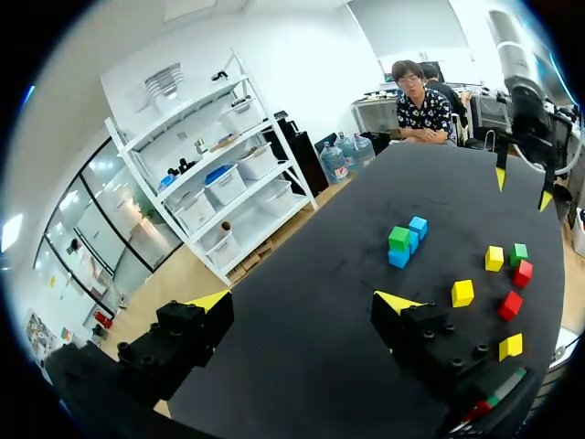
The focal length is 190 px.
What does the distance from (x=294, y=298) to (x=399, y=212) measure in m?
0.30

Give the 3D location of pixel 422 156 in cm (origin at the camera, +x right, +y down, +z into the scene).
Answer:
(42.9, -23.6, 55.4)

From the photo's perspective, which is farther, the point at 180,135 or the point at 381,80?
the point at 381,80

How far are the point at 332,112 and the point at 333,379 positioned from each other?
266.7 centimetres

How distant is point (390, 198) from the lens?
0.46 metres

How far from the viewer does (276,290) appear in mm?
389

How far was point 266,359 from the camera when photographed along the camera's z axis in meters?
0.27

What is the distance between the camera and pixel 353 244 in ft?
1.32

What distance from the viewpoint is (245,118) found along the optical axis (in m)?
1.27

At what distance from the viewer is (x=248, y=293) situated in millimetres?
411

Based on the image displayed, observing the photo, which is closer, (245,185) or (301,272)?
(301,272)

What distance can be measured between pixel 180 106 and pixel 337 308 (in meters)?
1.61

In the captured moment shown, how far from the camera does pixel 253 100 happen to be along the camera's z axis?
1.23 meters

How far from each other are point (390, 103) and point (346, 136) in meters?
1.28

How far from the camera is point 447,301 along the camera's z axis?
8.61 inches

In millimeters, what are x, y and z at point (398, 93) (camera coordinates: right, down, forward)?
(1215, -1615, 1767)

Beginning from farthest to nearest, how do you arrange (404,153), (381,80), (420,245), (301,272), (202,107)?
1. (381,80)
2. (202,107)
3. (404,153)
4. (301,272)
5. (420,245)

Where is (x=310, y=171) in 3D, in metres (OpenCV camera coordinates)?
(0.092, -0.532, 1.922)

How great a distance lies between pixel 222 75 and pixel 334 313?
165.3cm

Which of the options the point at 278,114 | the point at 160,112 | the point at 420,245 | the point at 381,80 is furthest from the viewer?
the point at 381,80

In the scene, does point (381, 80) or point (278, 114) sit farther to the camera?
point (381, 80)

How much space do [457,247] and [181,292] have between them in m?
2.27

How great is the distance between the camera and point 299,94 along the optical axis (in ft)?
6.30
